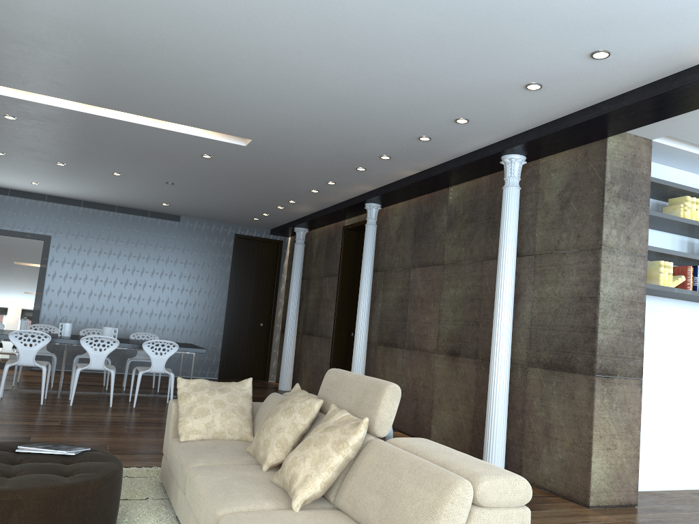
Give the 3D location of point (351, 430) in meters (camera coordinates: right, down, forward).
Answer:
(0.01, 0.76, 2.74)

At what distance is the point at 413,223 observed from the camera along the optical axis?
7.67 metres

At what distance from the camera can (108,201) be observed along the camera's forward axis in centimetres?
1063

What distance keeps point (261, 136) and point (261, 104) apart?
902 mm

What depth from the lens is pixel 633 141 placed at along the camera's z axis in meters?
5.01

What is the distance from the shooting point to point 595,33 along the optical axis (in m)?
3.48

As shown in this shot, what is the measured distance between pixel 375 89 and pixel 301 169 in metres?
2.70

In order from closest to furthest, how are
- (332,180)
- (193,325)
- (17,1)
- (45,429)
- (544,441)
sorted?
(17,1) → (544,441) → (45,429) → (332,180) → (193,325)

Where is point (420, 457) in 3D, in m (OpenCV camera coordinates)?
(0.30, 0.82, 2.55)

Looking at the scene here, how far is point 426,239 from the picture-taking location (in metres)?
7.31

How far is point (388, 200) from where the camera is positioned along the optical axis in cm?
792

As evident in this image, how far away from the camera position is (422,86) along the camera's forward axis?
14.6 ft

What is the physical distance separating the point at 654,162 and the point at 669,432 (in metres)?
2.50

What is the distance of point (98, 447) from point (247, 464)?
231cm

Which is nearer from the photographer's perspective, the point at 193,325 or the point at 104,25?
the point at 104,25

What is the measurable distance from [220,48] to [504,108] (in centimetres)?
218

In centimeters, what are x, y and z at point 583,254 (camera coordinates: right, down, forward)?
(192, -6, 497)

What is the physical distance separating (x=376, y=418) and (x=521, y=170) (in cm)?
371

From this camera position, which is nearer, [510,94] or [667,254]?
[510,94]

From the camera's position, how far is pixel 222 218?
11321mm

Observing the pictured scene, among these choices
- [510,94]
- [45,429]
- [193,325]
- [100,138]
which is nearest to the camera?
[510,94]

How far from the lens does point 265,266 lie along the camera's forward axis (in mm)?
12119
